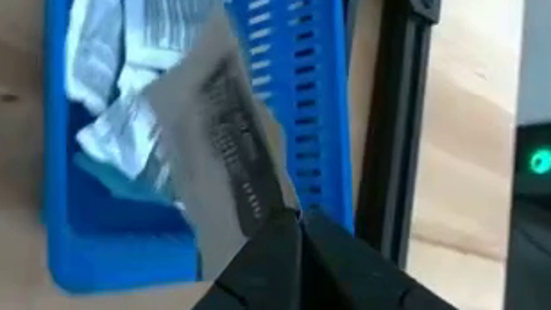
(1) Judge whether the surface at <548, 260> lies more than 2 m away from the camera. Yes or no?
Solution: No.
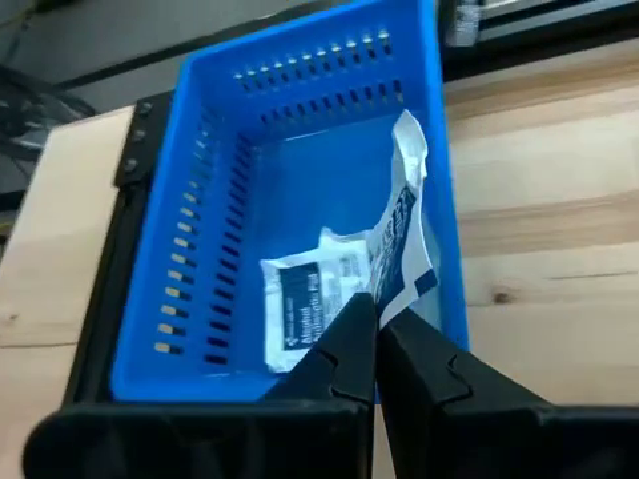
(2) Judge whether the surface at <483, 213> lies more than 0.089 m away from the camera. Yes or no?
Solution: Yes.
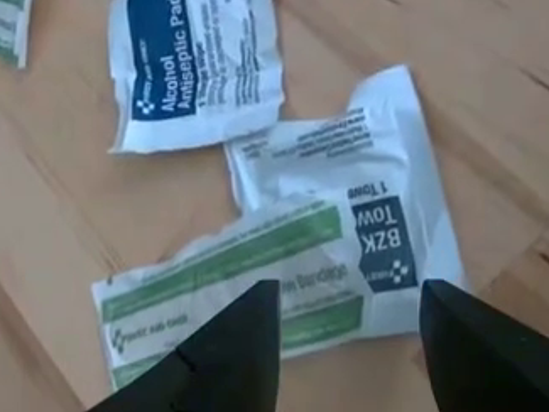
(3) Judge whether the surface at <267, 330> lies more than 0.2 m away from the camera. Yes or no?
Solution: No.
